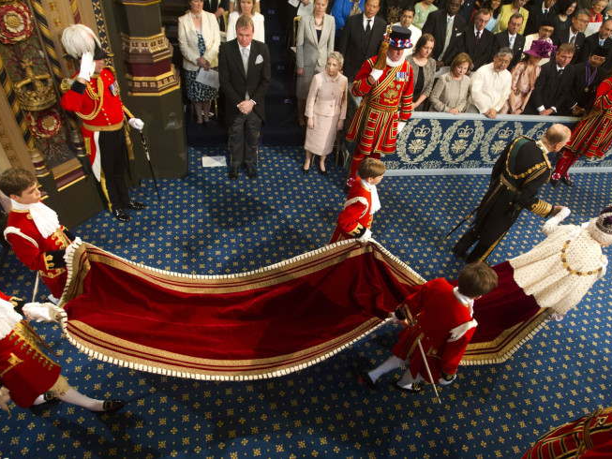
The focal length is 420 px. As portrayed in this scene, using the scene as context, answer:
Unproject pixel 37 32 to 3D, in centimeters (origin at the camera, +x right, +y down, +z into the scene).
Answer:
(-219, -161, 347)

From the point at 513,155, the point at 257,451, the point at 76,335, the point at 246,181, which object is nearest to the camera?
the point at 76,335

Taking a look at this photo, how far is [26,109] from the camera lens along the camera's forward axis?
356 cm

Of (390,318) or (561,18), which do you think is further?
(561,18)

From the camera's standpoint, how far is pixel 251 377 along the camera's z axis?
2723mm

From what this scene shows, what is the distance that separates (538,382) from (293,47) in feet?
16.8

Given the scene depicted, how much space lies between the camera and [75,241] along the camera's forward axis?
2.60 m

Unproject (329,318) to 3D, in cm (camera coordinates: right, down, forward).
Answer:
(17, 63, 302)

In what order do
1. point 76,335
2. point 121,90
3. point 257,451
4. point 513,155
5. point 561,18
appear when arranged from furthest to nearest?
point 561,18 > point 121,90 > point 513,155 > point 257,451 > point 76,335

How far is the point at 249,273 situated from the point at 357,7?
14.6 ft

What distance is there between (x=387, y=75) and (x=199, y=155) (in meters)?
2.60

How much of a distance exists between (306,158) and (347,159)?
56 centimetres

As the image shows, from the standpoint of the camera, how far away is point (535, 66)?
5.49 meters

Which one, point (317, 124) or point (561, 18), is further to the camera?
point (561, 18)

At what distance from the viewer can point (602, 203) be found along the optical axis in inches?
227

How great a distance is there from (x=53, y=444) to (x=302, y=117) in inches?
182

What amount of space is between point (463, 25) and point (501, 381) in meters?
4.89

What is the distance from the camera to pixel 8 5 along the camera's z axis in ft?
10.4

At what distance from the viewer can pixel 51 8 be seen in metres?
3.50

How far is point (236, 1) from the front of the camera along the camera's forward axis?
505cm

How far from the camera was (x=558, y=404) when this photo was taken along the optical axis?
3380 mm

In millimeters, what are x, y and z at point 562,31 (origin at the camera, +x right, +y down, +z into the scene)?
(3875, -2992, 6373)

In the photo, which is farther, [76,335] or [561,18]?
[561,18]
